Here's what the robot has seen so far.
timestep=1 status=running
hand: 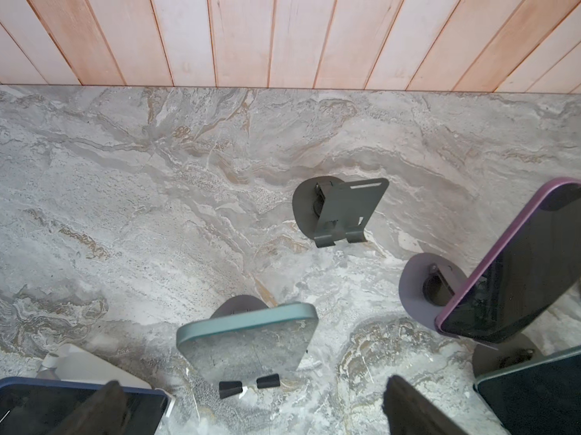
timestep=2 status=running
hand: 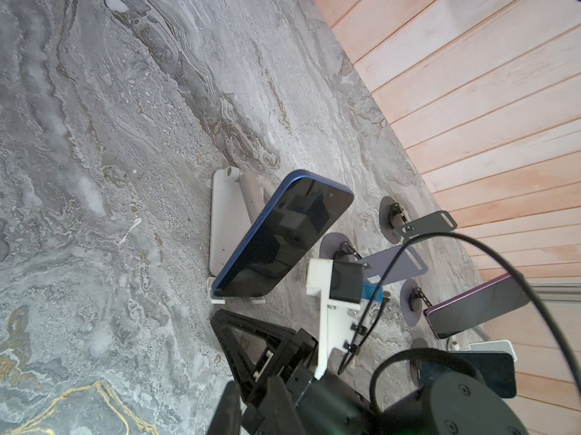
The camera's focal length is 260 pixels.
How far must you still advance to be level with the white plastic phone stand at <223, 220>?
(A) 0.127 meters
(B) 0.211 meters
(B) 0.211 meters

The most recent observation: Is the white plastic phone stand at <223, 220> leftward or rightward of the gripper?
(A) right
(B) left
(B) left

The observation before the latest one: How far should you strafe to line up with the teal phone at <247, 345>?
Left by 0.002 meters

